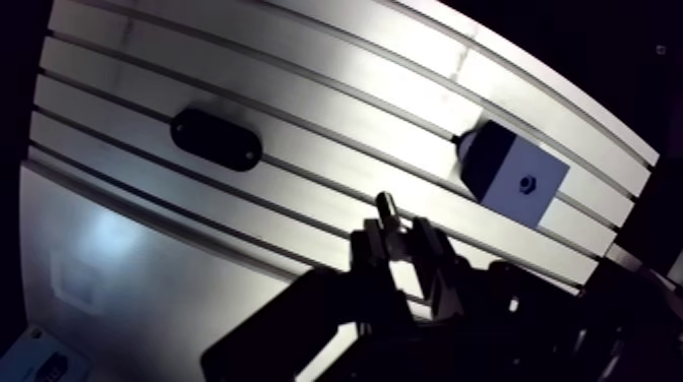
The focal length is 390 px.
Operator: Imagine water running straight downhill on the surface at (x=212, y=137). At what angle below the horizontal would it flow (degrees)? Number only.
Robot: 35
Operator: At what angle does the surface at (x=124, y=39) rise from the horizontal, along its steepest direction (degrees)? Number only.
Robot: 0
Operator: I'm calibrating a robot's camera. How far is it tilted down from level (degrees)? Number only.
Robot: 71
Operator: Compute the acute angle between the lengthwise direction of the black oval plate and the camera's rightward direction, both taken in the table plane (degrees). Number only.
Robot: 26
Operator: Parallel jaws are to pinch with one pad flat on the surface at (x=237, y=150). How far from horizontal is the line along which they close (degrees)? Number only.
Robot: 71
